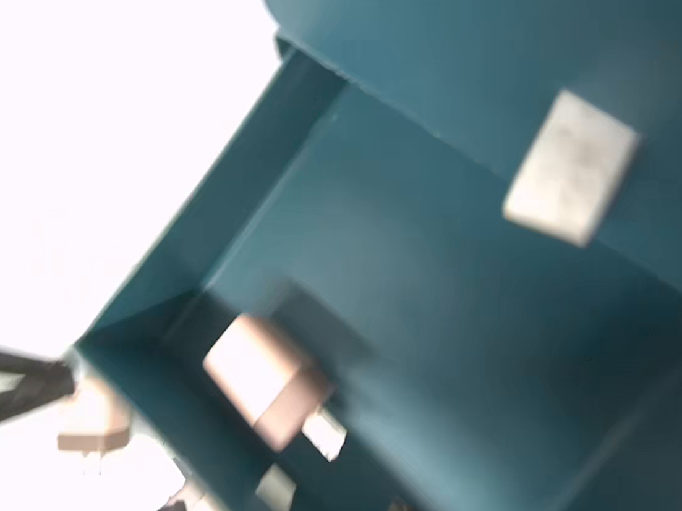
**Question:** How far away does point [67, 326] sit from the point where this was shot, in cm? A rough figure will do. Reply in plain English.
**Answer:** In this image, the depth of point [67, 326] is roughly 29cm.

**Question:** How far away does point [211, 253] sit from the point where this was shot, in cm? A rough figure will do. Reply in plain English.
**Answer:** In this image, the depth of point [211, 253] is roughly 20cm.

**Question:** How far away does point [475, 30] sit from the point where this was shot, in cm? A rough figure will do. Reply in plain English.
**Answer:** In this image, the depth of point [475, 30] is roughly 9cm.

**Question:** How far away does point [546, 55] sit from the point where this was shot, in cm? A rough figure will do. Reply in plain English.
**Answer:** In this image, the depth of point [546, 55] is roughly 8cm.

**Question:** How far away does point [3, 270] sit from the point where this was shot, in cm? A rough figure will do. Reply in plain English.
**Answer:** In this image, the depth of point [3, 270] is roughly 30cm.

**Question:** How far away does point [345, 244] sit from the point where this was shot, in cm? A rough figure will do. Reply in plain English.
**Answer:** In this image, the depth of point [345, 244] is roughly 21cm.

